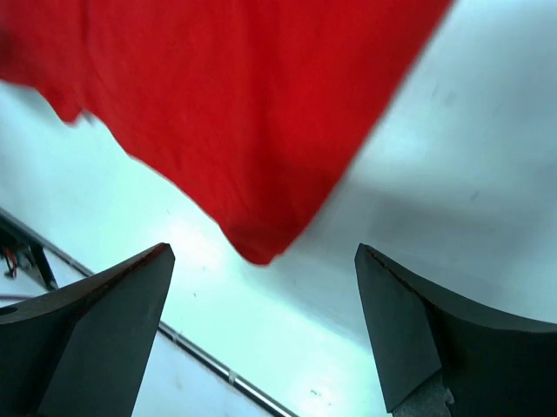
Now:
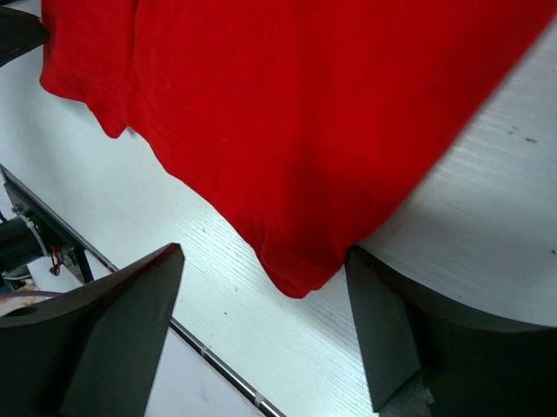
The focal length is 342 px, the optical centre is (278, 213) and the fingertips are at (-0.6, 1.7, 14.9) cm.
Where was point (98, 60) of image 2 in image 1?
[51, 46]
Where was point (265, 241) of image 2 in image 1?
[230, 215]
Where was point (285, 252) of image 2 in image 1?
[250, 223]
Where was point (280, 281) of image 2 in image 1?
[246, 250]
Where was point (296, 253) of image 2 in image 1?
[258, 222]
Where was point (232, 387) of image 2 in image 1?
[206, 369]
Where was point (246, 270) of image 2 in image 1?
[212, 247]
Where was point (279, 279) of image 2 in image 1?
[245, 248]
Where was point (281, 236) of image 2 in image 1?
[245, 208]
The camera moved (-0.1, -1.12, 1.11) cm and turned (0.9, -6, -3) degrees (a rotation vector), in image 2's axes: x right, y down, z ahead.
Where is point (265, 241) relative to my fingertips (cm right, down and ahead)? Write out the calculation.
Same point in image 1: (230, 215)
Lens distortion: small
With the camera's turn undone = (230, 215) rotated by (-0.9, 6, 3) degrees = (266, 219)
Disparity in y = 219 − 241 = -22 px
Pixels from centre = 219 − 213 = 6 px
Depth = (focal length × move down − pixels from centre × move ahead) / disparity = (342 × (-1.12) − 6 × 1.11) / (-22) = (-383.04 − 6.66) / (-22) = -389.7 / (-22) = 17.7 cm
Right of the camera = (x − centre x) × depth / focal length = (265 − 278) × 17.7 / 342 = -0.7 cm
Down from the camera = (y − centre y) × depth / focal length = (241 − 213) × 17.7 / 342 = 1.4 cm
Offset = (right, down, depth) − fingertips = (-0.7, 1.4, 17.7) − (-0.6, 1.7, 14.9) = (-0.1, -0.3, 2.8) cm
If I closed now, would that point be between the fingertips? no
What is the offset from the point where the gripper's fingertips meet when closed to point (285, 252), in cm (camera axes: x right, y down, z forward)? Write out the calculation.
Same point in image 1: (250, 223)
Lens distortion: small
With the camera's turn undone = (250, 223) rotated by (-0.9, 6, 3) degrees = (285, 228)
Disparity in y = 228 − 252 = -24 px
Pixels from centre = 228 − 213 = 15 px
Depth = (focal length × move down − pixels from centre × move ahead) / disparity = (342 × (-1.12) − 15 × 1.11) / (-24) = (-383.04 − 16.65) / (-24) = -399.69 / (-24) = 16.7 cm
Right of the camera = (x − centre x) × depth / focal length = (285 − 278) × 16.7 / 342 = 0.3 cm
Down from the camera = (y − centre y) × depth / focal length = (252 − 213) × 16.7 / 342 = 1.9 cm
Offset = (right, down, depth) − fingertips = (0.3, 1.9, 16.7) − (-0.6, 1.7, 14.9) = (0.9, 0.2, 1.8) cm
If I closed now, would that point be between the fingertips? maybe
